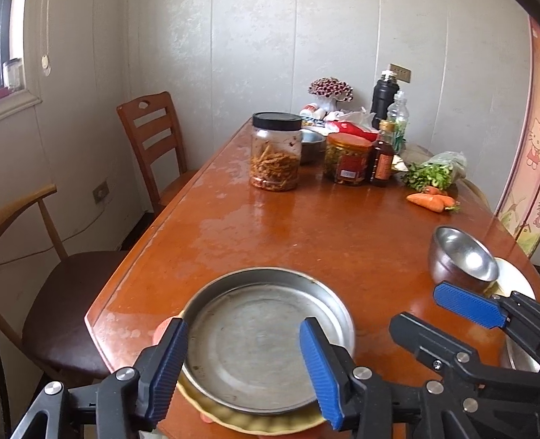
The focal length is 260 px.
Query: The round steel pan at (261, 333) — depth? [centimetres]
Result: 20.1cm
Query: Length of the straight line joining the yellow shell-shaped plate at (261, 421) and the round steel pan at (261, 333)? [centimetres]
Result: 8.1cm
Query: How far from point (403, 419) is point (322, 242)? [centimetres]
Result: 31.2cm
Query: Give me the depth of the yellow shell-shaped plate at (261, 421). [centimetres]
Result: 12.6cm
Query: What's the z-distance of point (397, 131) from the camera? [centimetres]
Result: 69.1cm
Query: Given point (151, 308) and point (322, 242), return the one farther from the camera.
Result: point (322, 242)
Query: Find the real distance, not the image one, between point (334, 86) and point (151, 308). [centimetres]
Result: 109.9cm
Query: Need depth of point (334, 86) from the camera. [centimetres]
Result: 100.0cm
